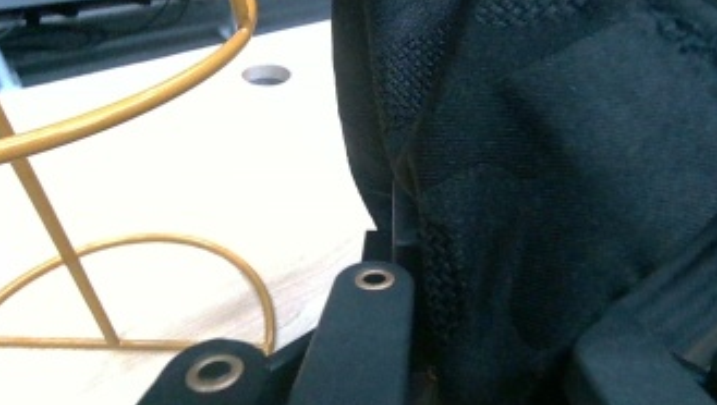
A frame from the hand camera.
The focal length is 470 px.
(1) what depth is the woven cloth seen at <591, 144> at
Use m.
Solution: 0.061 m
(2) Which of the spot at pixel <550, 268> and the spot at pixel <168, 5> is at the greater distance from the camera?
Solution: The spot at pixel <168, 5>
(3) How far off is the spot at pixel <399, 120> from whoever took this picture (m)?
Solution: 0.083 m
